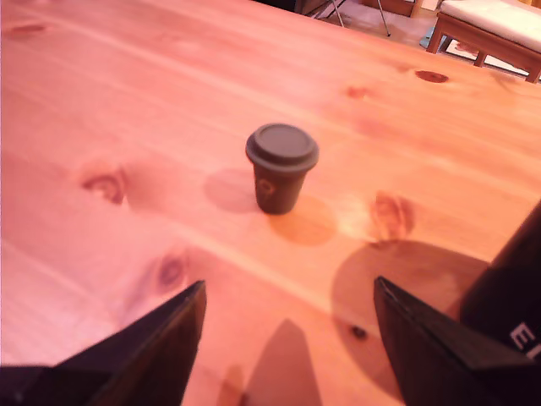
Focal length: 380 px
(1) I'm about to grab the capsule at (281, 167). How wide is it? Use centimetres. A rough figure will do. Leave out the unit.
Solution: 3
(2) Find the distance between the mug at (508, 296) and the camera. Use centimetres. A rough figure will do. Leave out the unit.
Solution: 14
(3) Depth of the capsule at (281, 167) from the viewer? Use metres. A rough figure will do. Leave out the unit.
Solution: 0.18
